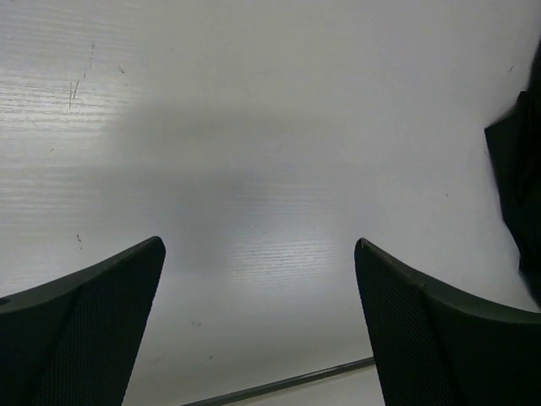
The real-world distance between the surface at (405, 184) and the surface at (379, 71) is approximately 11.9 cm.
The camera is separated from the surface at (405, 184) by 35.1 cm.
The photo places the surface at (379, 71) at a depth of 30.8 cm.
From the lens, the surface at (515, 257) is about 45.6 cm away.
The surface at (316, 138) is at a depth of 29.9 cm.
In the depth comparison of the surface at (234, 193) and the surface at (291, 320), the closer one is the surface at (234, 193).
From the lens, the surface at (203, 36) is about 24.4 cm away.
